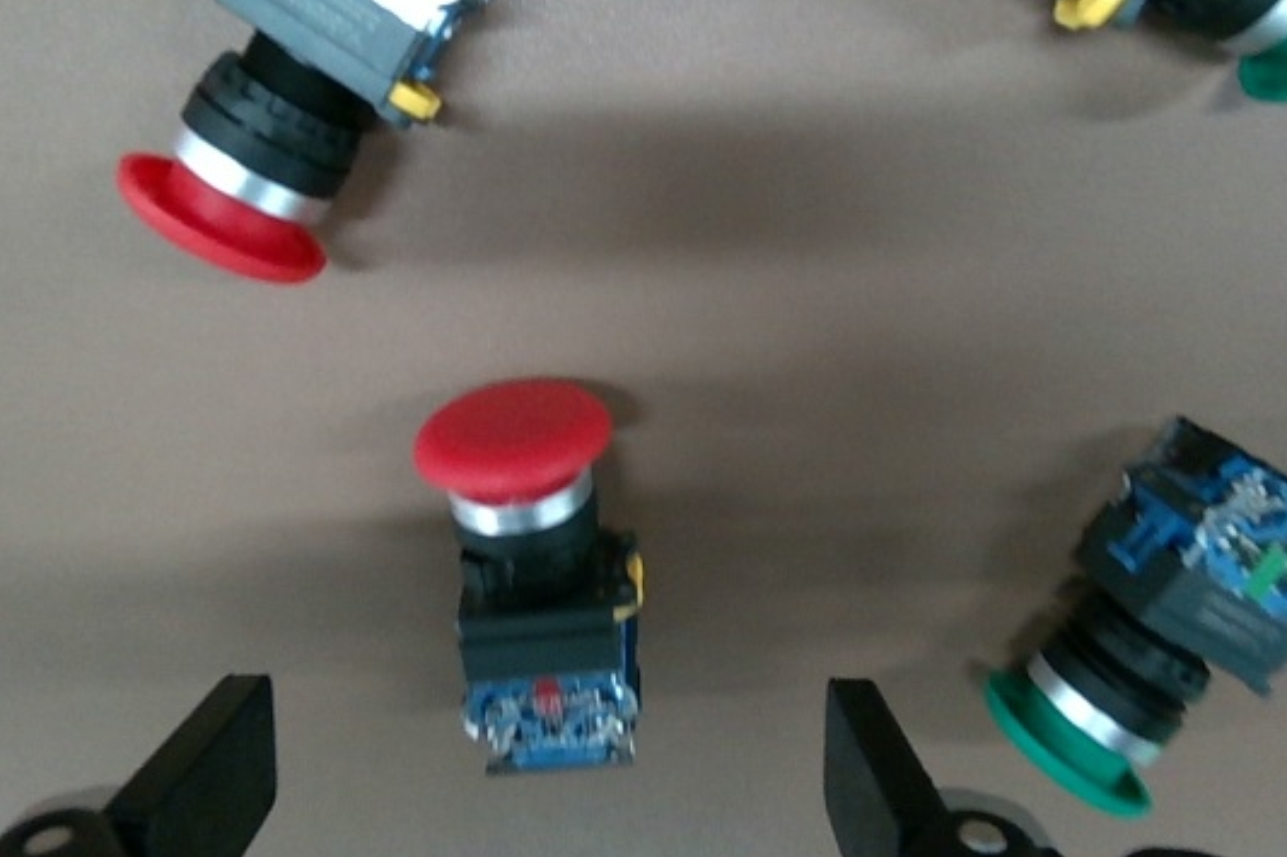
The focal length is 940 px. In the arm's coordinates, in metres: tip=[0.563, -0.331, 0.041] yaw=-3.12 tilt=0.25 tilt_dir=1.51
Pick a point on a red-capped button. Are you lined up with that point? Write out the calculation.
Red-capped button: at (503, 442)
Going straight down, the gripper lands at: (561, 617)
Gap right in the picture ≈ -0.009 m
Gap up in the picture ≈ 0.035 m
Picture right, in the arm's axes = (cos(yaw), sin(yaw)) = (cos(-3.12), sin(-3.12)) = (-1.000, -0.022)
Picture up, in the arm's axes = (-sin(yaw), cos(yaw)) = (0.022, -1.000)
Move = gap right · picture right + gap up · picture up = -0.009 · (-1.000, -0.022) + 0.035 · (0.022, -1.000) = (0.010, -0.035) m
Goal = tip + move = (0.563, -0.331) + (0.010, -0.035) = (0.573, -0.366) m
Length of the move = √(0.010² + (-0.035)²) = 0.036 m
Lined up (within 0.02 m)? 0.036 ≥ 0.02, so no
